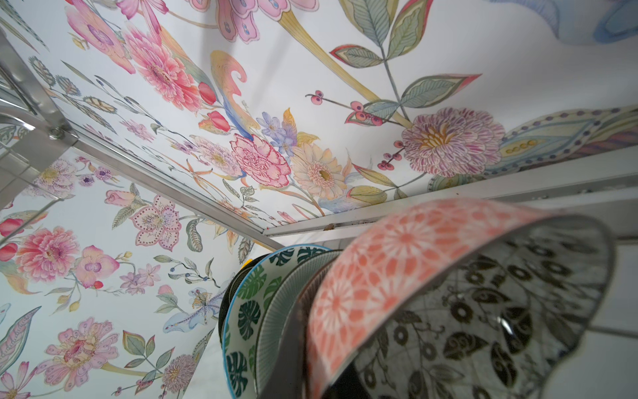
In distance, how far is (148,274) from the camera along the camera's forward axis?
687 mm

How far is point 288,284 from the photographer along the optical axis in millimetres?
142

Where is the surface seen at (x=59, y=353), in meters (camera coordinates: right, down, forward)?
(-0.641, 0.396, 0.571)

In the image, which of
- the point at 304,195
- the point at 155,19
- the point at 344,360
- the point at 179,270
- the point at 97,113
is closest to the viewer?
the point at 344,360

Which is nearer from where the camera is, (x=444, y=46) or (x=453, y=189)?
(x=444, y=46)

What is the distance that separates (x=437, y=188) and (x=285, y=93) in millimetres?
212

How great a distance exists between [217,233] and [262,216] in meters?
0.208

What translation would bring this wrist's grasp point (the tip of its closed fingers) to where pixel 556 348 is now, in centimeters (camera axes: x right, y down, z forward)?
(10.7, 1.4, 0.2)

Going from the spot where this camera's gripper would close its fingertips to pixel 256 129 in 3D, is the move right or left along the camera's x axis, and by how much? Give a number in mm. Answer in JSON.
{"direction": "left", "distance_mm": 83}

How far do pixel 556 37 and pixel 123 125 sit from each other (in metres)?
0.725

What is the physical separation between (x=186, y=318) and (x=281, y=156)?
649 mm

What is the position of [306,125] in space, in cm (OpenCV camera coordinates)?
(-0.5, -7.8, 29.3)

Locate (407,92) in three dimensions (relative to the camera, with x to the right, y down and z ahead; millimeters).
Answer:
(88, -83, 203)

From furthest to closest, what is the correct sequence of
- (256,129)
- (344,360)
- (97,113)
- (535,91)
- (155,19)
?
(97,113)
(256,129)
(155,19)
(535,91)
(344,360)

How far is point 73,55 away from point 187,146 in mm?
213

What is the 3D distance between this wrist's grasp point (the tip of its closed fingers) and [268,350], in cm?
5.1

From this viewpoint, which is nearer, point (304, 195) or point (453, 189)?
point (453, 189)

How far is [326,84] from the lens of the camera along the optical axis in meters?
0.231

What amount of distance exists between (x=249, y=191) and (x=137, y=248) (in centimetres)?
42.1

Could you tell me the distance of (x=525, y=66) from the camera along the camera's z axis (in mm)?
155

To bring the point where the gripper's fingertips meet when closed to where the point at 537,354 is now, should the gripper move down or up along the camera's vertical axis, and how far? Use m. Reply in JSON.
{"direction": "down", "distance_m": 0.019}

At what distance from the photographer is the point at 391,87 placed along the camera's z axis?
0.206 metres

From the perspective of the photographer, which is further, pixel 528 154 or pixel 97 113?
pixel 97 113

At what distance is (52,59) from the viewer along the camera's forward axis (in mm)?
407

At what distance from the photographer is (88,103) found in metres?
0.509

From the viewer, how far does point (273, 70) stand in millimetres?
244

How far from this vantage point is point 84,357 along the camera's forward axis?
590 mm
